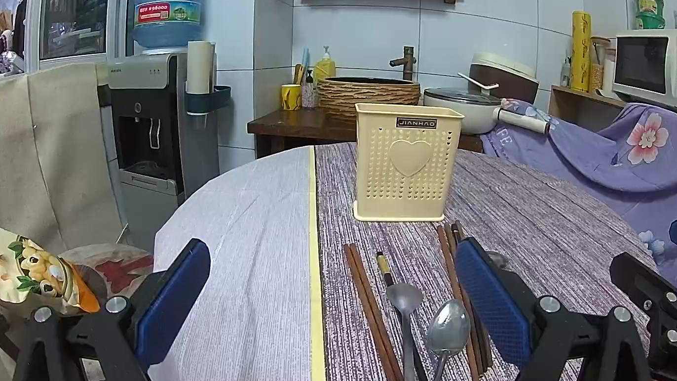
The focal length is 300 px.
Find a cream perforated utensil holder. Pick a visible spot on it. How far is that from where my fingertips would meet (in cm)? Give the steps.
Where the fingertips would meet: pixel (330, 231), depth: about 13.1 cm
Cream perforated utensil holder: pixel (406, 146), depth: about 38.3 cm
Forward = object depth - fingertip depth = 38.3 - 13.1 = 25.2 cm
Right of the fingertips: about 9.7 cm
Down from the fingertips: about -4.3 cm
Distance = sqrt(forward^2 + right^2 + down^2) = sqrt(25.2^2 + 9.7^2 + (-4.3)^2) = 27.3 cm
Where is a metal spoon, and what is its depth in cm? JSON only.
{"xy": [450, 326], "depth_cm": 20.0}
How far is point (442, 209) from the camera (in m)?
0.417
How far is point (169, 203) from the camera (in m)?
0.931
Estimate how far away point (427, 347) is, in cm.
20.8
